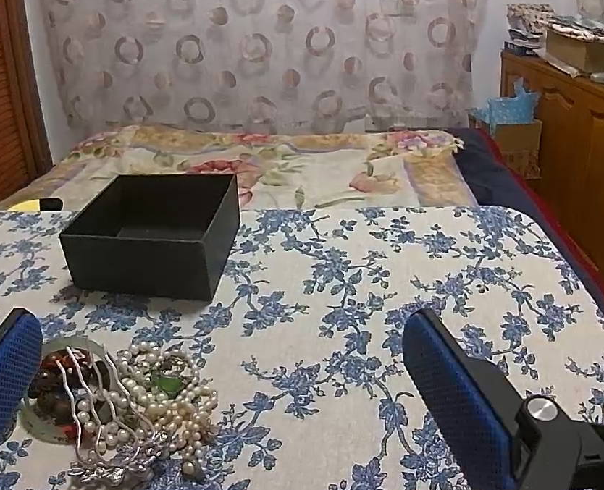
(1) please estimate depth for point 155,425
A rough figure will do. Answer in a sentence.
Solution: The distance from the camera to point 155,425 is 24 cm.
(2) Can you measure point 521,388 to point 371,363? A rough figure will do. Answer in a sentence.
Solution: Measured in 3D, the distance from point 521,388 to point 371,363 is 11 cm.
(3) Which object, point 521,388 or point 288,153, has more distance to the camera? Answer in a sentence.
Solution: Of point 521,388 and point 288,153, the one farther from the camera is point 288,153.
